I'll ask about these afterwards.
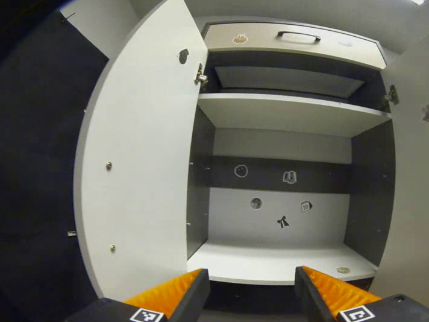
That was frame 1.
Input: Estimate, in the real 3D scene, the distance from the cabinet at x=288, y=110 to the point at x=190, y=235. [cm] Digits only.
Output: 45
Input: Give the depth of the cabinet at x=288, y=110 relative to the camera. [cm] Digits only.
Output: 45
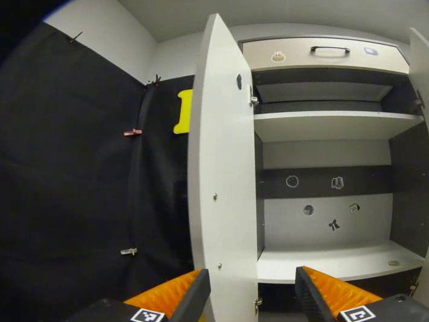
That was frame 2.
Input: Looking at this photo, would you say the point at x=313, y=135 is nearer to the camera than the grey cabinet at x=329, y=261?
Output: no
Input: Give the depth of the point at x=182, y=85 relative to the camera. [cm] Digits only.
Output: 118
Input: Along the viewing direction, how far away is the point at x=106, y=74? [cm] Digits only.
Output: 88
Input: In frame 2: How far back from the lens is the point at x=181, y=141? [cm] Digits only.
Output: 110
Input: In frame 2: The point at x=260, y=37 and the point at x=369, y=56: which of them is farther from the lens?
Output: point at x=260, y=37
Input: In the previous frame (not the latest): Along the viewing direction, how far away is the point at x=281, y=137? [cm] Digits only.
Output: 65
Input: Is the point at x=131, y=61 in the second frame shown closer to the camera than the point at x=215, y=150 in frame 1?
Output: no
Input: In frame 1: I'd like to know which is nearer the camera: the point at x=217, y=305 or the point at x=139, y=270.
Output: point at x=139, y=270
